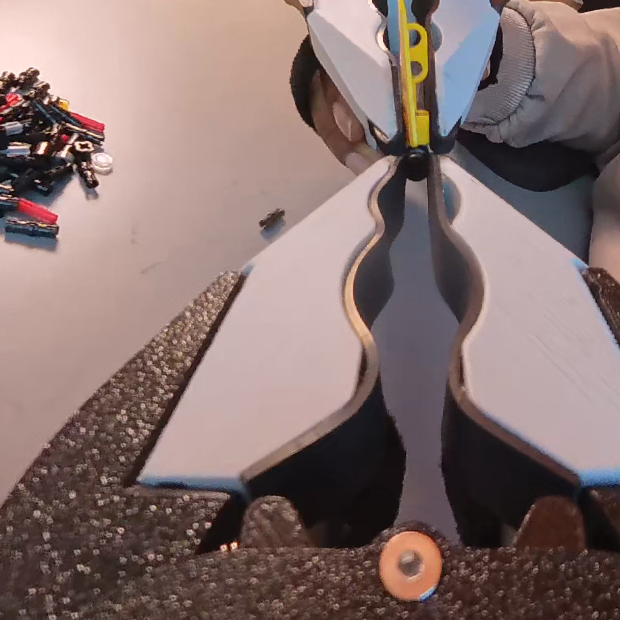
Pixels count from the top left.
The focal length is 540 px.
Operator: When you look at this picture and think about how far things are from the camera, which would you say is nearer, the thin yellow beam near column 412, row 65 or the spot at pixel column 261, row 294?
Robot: The nearer one is the spot at pixel column 261, row 294.
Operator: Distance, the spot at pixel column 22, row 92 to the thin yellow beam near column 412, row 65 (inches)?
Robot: They're about 8.1 inches apart.
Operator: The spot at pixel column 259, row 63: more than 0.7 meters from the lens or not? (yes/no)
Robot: No
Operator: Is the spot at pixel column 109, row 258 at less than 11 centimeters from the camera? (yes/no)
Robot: No
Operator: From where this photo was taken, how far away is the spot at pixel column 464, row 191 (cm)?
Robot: It's about 11.2 centimeters away.
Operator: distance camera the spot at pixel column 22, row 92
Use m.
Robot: Looks like 0.272 meters.
